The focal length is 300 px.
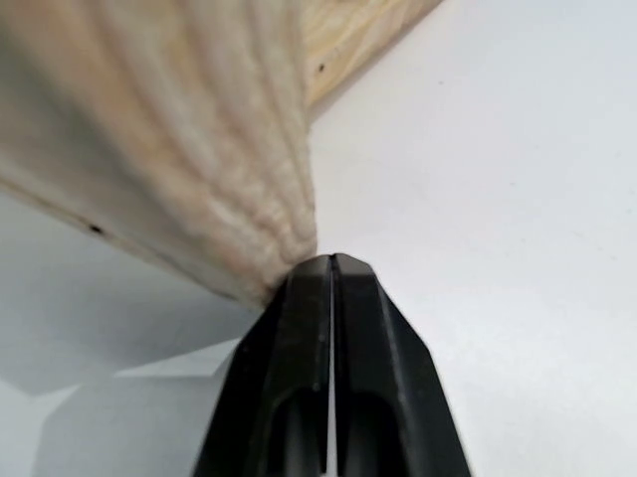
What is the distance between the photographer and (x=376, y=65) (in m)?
0.154

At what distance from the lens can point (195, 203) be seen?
2.45 inches

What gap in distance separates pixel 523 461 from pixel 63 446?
115 mm

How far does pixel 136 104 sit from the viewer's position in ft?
0.164

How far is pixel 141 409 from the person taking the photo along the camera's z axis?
0.078 m

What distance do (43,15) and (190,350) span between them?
0.244 ft

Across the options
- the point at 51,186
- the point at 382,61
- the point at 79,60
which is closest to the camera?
the point at 79,60

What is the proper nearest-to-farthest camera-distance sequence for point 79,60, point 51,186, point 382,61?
point 79,60, point 51,186, point 382,61

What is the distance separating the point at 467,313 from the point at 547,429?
3.5 cm

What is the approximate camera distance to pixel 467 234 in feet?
0.354

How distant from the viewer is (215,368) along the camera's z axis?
8.2cm

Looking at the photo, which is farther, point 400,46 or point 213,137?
point 400,46

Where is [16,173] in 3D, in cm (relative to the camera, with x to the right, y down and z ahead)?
(-6.8, -1.8, 6.6)

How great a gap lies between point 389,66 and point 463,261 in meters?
0.111

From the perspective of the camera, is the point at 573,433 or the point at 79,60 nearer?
the point at 79,60

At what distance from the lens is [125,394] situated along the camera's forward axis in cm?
8.0

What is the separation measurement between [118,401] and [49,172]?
58 mm

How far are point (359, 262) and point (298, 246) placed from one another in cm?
1.8

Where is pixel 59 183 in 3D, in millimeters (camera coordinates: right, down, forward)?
(-55, -14, 62)

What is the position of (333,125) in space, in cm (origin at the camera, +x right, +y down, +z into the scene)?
(0.5, -5.5, 13.1)

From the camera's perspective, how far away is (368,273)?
80 mm

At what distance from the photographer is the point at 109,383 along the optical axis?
3.19 inches
